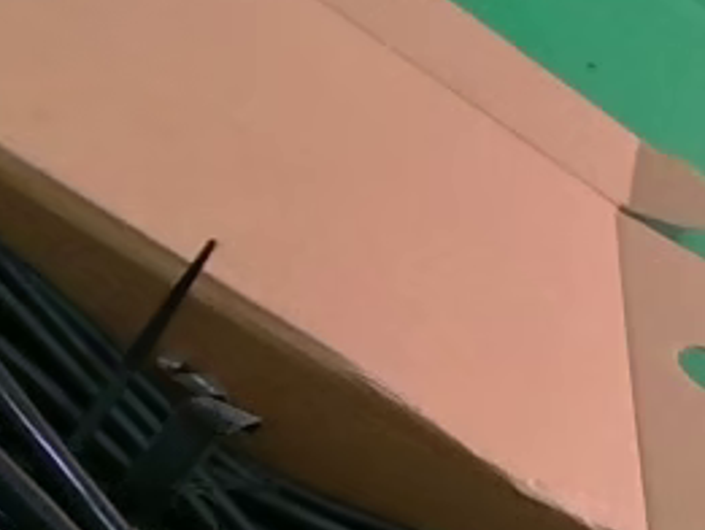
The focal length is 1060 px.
Prompt: Who's closer to the camera, pixel <17, 523> or pixel <584, 6>?
Response: pixel <17, 523>

Prompt: From the camera, how far is pixel <698, 41>, in inches?
Response: 19.5 inches

Prompt: Order pixel <325, 131> and pixel <284, 447> by distance to the camera: which is closest?
Response: pixel <284, 447>

Prompt: Range to pixel <58, 490>, in inches?
Response: 7.2 inches

Prompt: How far apart are pixel <687, 112> and pixel <17, 523> in real space, point to point, in inches?
Response: 14.4 inches

Prompt: Distance of pixel <687, 112> from the lens, in inches?
Response: 18.1 inches

Prompt: Please determine how far apart pixel <284, 447> and pixel <58, 490> are. Use inches.
Response: 2.9 inches

